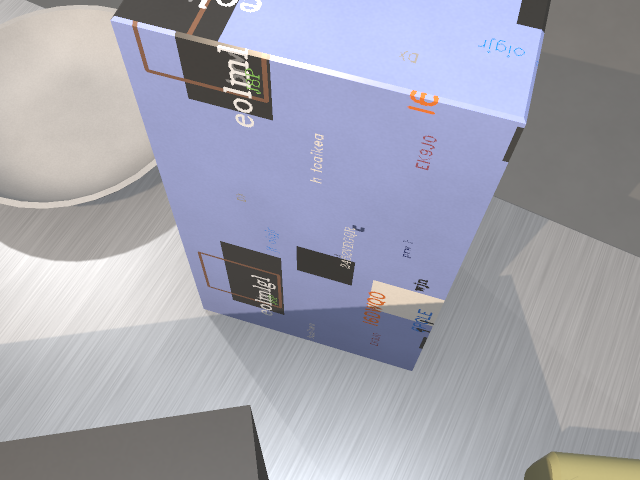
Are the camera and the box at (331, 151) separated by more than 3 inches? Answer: yes
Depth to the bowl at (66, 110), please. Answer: 13.2 inches
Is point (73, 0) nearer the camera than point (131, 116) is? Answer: no
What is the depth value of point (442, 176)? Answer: 6.3 inches
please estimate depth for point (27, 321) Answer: 11.3 inches
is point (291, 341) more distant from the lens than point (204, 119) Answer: yes
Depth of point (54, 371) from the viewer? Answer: 10.9 inches
